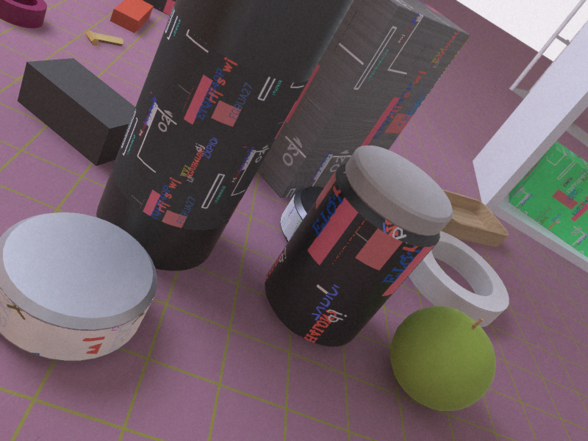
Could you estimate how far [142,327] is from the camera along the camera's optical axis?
31.1cm

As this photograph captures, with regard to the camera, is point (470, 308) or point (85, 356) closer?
point (85, 356)

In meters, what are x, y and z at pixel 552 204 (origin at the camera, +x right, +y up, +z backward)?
(0.394, 0.024, -0.789)

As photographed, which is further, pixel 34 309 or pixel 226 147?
pixel 226 147

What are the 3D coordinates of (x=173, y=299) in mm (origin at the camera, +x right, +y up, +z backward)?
(-79, -52, -339)

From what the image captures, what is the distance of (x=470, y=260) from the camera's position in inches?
22.17

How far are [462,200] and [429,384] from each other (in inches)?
16.24

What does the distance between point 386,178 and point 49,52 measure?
367mm

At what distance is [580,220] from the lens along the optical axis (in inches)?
30.78

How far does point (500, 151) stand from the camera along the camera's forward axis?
84.1cm

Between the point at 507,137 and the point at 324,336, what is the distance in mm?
621

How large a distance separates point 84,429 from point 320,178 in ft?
1.108

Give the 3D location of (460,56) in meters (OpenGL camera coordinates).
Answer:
(0.622, 0.614, -1.935)

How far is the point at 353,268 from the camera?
328mm

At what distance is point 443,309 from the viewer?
371mm

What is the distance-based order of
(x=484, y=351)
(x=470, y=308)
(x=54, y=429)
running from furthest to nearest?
(x=470, y=308)
(x=484, y=351)
(x=54, y=429)

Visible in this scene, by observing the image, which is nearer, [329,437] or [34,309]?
[34,309]

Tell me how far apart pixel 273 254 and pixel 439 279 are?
16.7 centimetres

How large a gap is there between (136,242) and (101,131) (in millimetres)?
123

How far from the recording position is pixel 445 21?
0.484 meters

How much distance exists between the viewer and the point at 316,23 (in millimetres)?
267

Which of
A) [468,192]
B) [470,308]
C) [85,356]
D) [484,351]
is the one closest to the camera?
[85,356]

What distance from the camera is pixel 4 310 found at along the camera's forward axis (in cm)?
25.2
